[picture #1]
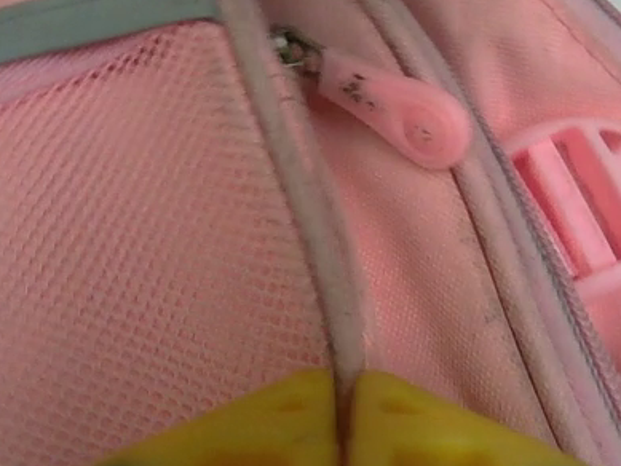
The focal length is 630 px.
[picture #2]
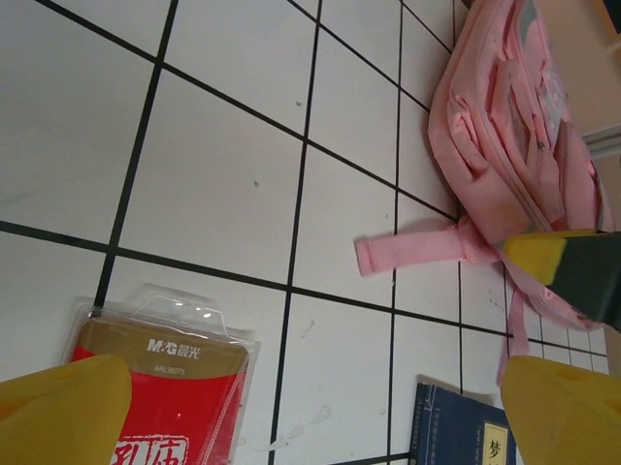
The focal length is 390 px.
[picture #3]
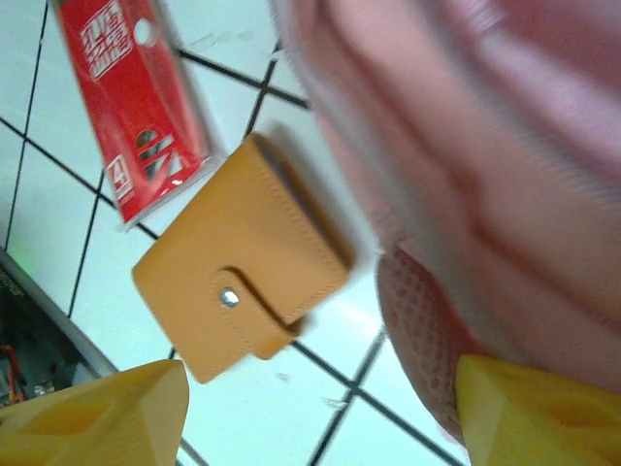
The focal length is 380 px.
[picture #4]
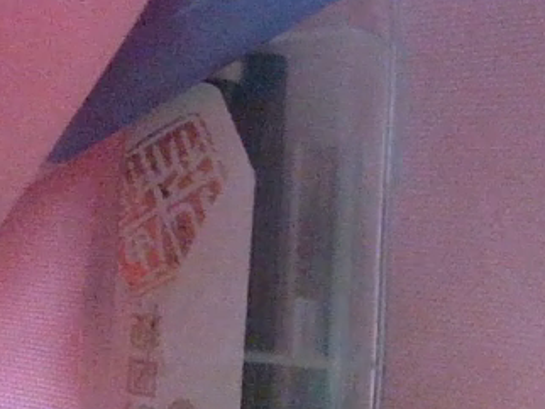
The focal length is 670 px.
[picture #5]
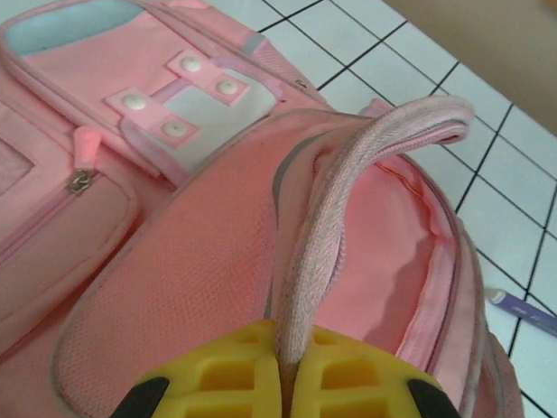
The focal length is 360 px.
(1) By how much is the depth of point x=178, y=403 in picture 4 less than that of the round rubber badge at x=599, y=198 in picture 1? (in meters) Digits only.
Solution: 0.022
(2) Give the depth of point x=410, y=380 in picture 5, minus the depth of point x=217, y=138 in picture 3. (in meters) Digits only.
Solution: -0.130
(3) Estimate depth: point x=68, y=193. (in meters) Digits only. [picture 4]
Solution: 0.113
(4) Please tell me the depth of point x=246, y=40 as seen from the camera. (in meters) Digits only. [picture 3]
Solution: 0.180
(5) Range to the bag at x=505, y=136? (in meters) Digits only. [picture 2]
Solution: 0.355
